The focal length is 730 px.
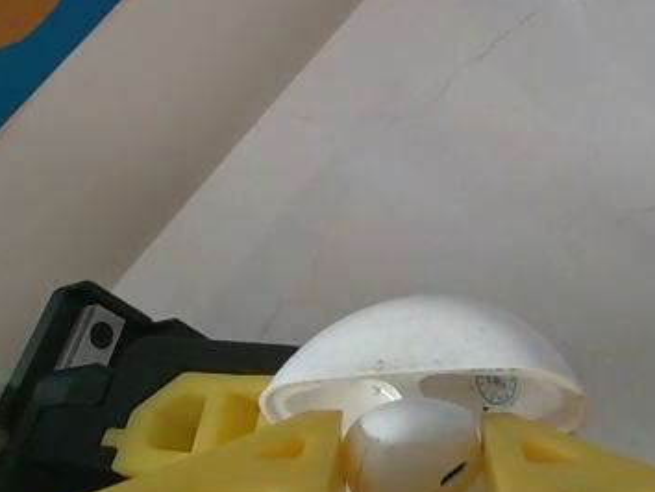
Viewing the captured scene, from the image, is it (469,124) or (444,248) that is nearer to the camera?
(444,248)

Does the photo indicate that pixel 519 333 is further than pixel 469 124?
No

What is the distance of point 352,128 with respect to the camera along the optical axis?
0.51 metres

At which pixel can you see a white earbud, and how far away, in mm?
(413,454), 83 mm

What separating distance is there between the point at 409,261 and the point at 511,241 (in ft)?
0.20

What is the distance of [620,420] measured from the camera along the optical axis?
10.69 inches

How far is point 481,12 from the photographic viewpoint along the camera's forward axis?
49.1 centimetres

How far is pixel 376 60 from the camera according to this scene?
0.54 meters

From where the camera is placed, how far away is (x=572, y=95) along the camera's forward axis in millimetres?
386

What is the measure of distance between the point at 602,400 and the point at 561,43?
230 mm

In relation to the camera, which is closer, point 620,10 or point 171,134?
point 620,10

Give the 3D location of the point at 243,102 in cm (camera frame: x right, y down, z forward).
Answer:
(-7.6, -13.2, 67.3)

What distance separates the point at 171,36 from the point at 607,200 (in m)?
0.42

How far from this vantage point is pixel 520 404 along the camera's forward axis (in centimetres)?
9.8

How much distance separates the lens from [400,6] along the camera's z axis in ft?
1.87

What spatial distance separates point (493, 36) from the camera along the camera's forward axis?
1.527 feet

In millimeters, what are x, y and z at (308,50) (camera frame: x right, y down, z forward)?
(-18, -186, 687)

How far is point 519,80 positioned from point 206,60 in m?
0.32
